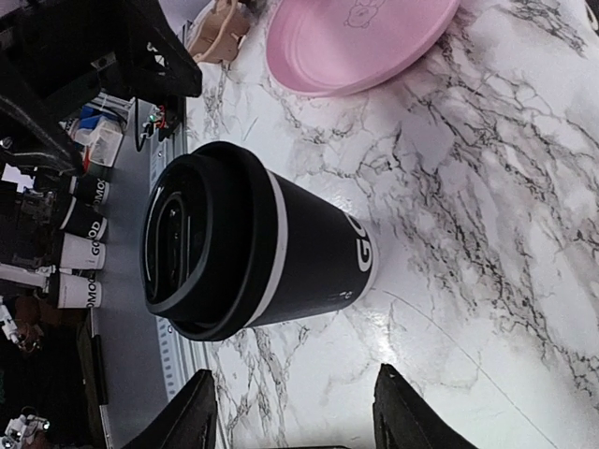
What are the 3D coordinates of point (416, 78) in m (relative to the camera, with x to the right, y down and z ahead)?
(0.086, -0.100, 0.197)

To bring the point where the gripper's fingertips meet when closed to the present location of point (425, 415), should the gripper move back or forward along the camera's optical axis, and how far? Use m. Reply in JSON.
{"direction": "back", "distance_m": 0.030}

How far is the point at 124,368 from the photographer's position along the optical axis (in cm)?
47.2

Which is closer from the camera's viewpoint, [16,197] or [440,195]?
[440,195]

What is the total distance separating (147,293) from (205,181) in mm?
58

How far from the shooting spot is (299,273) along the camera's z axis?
128 millimetres

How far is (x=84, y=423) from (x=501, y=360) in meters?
1.116

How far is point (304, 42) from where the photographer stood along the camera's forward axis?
0.278 metres

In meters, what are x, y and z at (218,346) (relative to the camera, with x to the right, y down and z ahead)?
(-0.071, 0.120, 0.292)

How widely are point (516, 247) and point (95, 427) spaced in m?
1.014

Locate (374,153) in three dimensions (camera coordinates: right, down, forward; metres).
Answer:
(0.056, -0.047, 0.212)

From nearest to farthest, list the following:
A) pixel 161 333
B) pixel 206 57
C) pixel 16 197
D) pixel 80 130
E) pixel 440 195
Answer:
pixel 440 195 < pixel 206 57 < pixel 161 333 < pixel 80 130 < pixel 16 197

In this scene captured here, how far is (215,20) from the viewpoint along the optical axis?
0.389m

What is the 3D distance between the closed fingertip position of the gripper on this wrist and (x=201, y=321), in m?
0.046

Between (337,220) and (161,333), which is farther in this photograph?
(161,333)

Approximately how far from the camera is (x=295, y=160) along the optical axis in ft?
0.869

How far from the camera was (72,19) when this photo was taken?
111 millimetres

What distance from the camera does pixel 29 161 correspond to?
11.2cm

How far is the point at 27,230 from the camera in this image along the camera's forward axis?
248.8cm

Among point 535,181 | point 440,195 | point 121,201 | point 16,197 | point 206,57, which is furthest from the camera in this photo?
point 16,197

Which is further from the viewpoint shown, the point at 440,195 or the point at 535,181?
the point at 440,195

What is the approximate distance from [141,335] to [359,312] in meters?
0.376

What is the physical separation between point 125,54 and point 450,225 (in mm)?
208

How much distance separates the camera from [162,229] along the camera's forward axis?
0.137 m

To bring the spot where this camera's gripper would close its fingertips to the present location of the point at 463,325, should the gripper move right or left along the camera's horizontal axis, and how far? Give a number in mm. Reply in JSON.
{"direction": "right", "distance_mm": 91}

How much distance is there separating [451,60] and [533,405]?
21.2cm

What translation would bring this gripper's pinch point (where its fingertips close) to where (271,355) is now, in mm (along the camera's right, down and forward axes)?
(-17, 54, 148)
